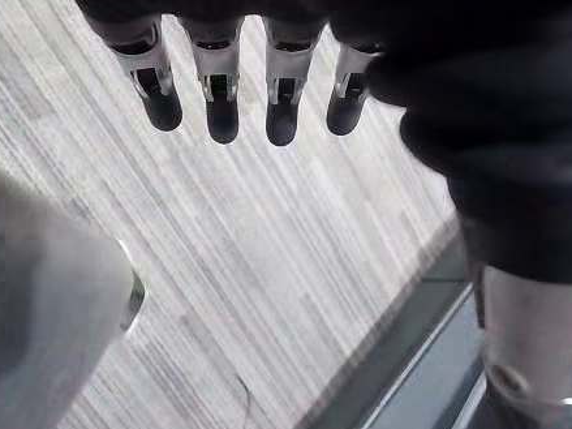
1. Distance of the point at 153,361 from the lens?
52.1 cm
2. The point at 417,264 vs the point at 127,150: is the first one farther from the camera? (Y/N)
Y
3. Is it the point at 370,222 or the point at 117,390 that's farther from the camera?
The point at 370,222
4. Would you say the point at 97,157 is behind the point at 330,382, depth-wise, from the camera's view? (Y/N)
N
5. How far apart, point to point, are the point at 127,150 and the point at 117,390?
31.7 cm
